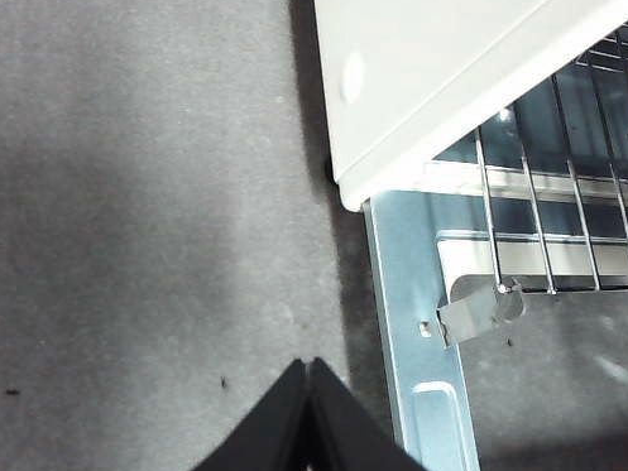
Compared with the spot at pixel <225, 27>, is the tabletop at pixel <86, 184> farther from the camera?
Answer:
No
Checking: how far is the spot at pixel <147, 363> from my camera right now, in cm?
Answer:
21.8
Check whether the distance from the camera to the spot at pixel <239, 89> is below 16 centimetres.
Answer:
No
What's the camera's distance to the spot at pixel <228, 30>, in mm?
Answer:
281
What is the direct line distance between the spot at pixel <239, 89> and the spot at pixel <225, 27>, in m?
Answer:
0.034
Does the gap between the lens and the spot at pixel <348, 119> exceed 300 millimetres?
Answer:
No
